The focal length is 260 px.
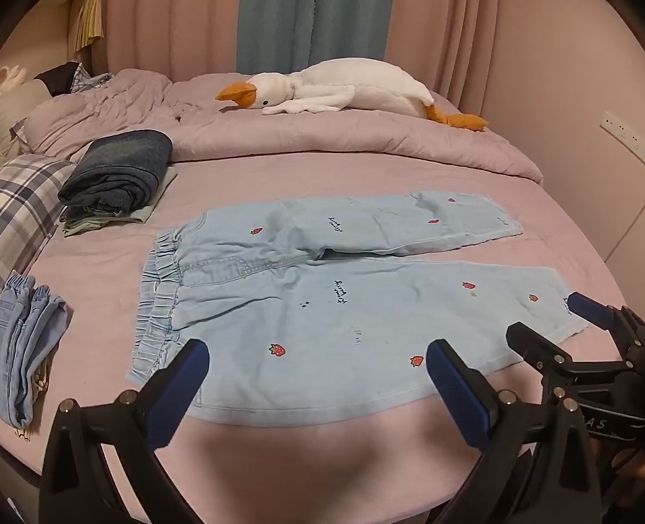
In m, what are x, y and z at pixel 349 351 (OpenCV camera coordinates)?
(0.027, 0.090, 0.252)

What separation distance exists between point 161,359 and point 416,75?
1.608 metres

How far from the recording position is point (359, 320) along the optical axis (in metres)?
0.278

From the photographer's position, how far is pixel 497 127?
1.148 meters

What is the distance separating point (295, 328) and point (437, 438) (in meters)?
0.188

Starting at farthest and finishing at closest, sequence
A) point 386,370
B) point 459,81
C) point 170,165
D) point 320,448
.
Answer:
point 459,81
point 170,165
point 386,370
point 320,448

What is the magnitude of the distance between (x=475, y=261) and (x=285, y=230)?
29.6 cm

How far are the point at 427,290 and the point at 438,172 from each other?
39.5 cm

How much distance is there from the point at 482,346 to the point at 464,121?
80.6 cm

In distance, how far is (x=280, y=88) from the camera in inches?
26.73

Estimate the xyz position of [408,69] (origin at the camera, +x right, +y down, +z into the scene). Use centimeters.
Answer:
(47.3, -105.9, 107.6)

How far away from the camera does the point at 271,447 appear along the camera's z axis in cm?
18.0

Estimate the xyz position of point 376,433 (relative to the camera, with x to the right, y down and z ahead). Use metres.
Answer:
(0.049, 0.155, 0.194)

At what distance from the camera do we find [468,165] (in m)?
0.622

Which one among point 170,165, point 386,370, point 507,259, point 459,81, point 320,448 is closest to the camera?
point 320,448

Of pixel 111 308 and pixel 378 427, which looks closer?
pixel 378 427

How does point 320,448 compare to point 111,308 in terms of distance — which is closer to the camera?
point 320,448

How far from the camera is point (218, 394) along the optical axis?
20.9 centimetres

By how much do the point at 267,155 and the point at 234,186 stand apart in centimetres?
14.5

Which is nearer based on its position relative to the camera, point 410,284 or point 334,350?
point 334,350

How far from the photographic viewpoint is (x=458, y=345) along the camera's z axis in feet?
0.838

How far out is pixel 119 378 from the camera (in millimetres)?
198

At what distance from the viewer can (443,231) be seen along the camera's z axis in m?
0.401
